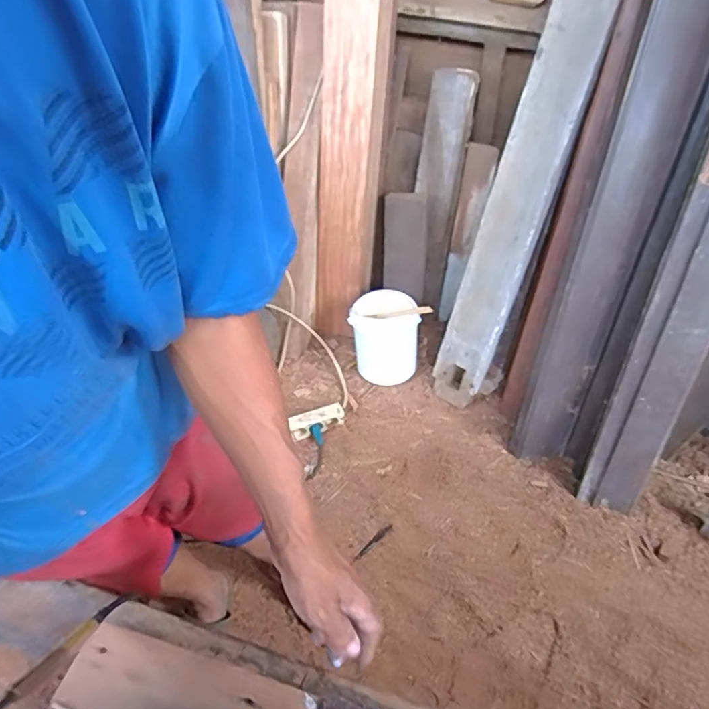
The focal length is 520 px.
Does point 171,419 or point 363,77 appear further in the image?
point 363,77

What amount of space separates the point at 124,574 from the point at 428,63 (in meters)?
1.38

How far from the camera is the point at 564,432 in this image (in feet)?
4.19

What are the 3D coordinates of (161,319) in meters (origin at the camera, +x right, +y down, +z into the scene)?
(-0.130, -0.023, 0.369)

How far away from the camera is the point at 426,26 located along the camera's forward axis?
134.0cm

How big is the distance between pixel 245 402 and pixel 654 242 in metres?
0.91

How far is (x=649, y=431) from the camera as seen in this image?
1088 mm

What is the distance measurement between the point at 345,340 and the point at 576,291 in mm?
694

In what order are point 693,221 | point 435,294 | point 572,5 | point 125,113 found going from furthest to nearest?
1. point 435,294
2. point 572,5
3. point 693,221
4. point 125,113

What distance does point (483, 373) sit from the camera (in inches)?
54.55

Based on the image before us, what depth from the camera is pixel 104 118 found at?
24.1 cm

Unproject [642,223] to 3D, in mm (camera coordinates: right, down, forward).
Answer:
(571, -258, 1019)

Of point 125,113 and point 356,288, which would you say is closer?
point 125,113

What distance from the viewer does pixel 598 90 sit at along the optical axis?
1.03 meters

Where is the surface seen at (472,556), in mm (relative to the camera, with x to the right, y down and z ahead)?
(273, 466, 1168)

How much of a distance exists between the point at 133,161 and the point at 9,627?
22.60 inches

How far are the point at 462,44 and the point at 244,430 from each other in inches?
50.51

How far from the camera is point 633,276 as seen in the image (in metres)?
1.06

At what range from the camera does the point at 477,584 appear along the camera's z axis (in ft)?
3.74

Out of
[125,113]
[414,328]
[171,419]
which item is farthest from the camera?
[414,328]

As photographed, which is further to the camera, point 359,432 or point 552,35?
point 359,432

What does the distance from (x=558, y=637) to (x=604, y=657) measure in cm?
9.7

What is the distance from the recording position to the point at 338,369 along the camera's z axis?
1512 millimetres
